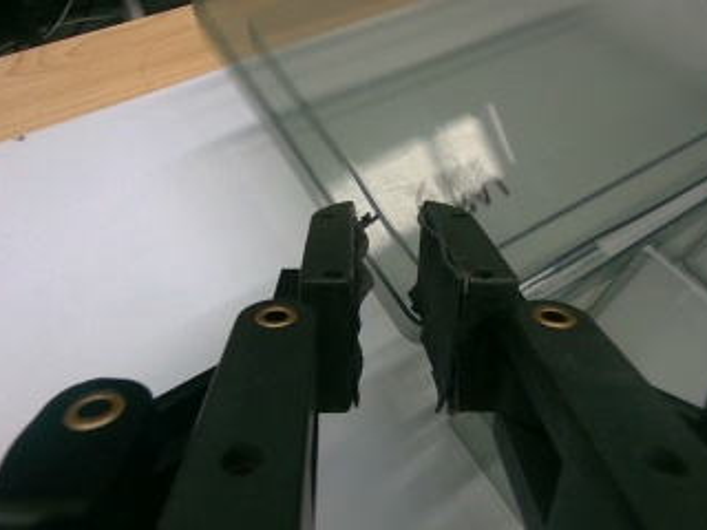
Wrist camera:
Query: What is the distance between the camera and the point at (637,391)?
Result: 5.9 cm
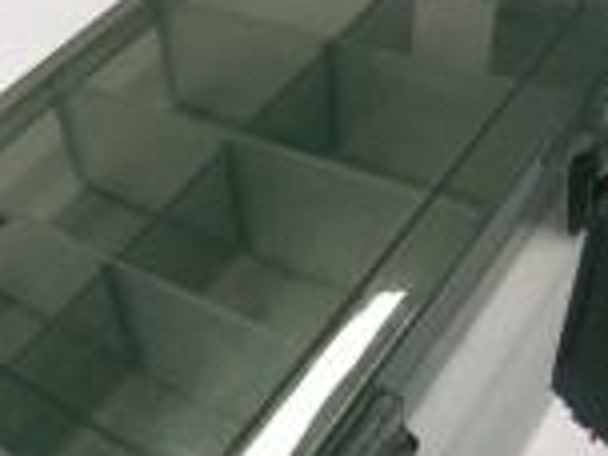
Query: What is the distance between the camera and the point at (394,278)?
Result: 18.2 cm
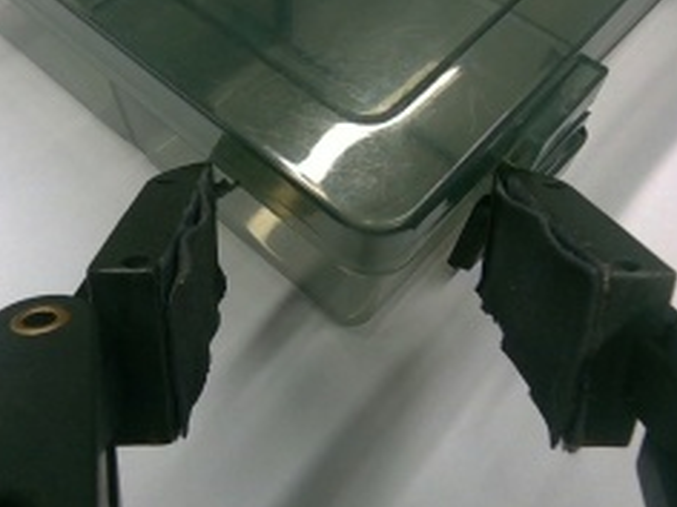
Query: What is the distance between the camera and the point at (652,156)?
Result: 15.1 cm
